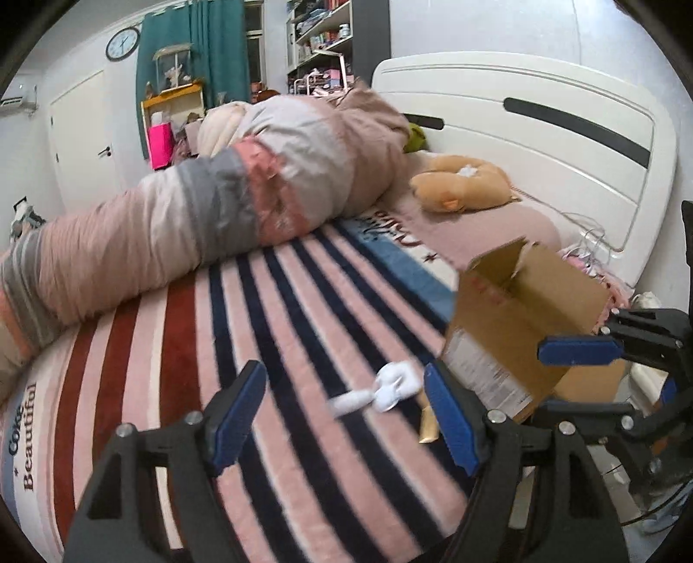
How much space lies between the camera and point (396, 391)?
1.036 feet

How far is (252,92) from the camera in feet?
6.699

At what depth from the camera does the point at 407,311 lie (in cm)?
45.1

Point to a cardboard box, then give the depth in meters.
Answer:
(519, 328), 0.200 meters

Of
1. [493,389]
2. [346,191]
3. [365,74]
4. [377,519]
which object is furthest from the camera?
[365,74]

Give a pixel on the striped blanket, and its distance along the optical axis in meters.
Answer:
(302,328), 0.426 meters

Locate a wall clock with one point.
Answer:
(122, 42)

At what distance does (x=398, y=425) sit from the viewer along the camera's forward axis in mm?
294

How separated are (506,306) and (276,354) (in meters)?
0.315

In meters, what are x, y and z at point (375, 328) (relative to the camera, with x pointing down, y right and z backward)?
(0.056, 0.048, -0.422)

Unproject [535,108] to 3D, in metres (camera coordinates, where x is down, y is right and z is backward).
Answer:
(-0.574, 0.592, -0.509)

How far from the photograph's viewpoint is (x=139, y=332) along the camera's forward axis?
40.6 centimetres

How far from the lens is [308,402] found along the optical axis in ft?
1.056

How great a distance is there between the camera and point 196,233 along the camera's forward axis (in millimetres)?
482

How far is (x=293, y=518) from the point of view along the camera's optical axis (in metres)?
0.202

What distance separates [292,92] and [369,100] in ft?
7.013

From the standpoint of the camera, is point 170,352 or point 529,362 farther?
point 170,352

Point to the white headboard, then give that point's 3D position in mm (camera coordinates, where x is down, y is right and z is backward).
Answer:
(541,129), at (-503, 601, -529)

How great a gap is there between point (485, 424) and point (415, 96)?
1.318 meters

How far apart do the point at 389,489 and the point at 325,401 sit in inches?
5.53

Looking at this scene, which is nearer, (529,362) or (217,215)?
(529,362)

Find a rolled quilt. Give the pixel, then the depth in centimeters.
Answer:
(208, 208), 48.2 centimeters

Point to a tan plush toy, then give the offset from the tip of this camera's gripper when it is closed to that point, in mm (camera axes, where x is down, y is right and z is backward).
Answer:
(463, 184), offset (-294, 281, -420)
